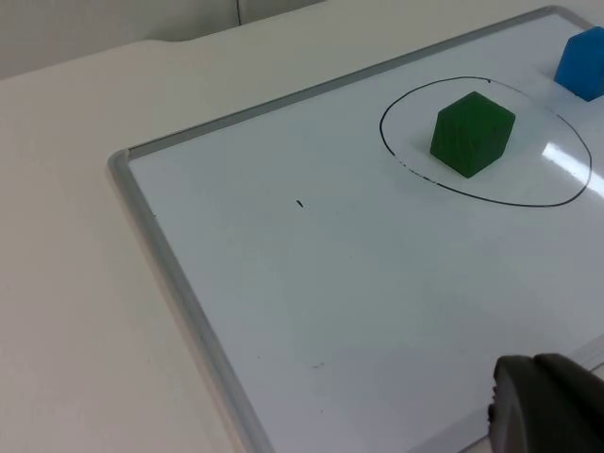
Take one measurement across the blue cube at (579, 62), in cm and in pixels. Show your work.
Physical size ≈ 6.4 cm
Opposite edges: (579, 34), (579, 96)
Size in the image = 96 − 34 = 62 px
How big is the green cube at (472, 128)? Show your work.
Physical size ≈ 6.8 cm
Opposite edges: (451, 166), (490, 100)
Size in the image = √((490 − 451)² + (166 − 100)²) = 77 px
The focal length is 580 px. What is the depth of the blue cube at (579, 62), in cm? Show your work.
Distance from the camera = focal length × physical size ÷ size in the image = 580 × 6.4 ÷ 62 = 59.9 cm
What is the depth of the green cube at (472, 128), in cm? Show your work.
Distance from the camera = focal length × physical size ÷ size in the image = 580 × 6.8 ÷ 77 = 51.2 cm
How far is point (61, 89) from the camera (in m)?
0.650
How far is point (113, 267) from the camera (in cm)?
48.3
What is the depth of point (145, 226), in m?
0.512
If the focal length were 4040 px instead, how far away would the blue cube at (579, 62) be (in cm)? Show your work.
Distance from the camera = focal length × physical size ÷ size in the image = 4040 × 6.4 ÷ 62 = 417.0 cm
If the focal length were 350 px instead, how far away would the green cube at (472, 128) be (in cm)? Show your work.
Distance from the camera = focal length × physical size ÷ size in the image = 350 × 6.8 ÷ 77 = 30.9 cm
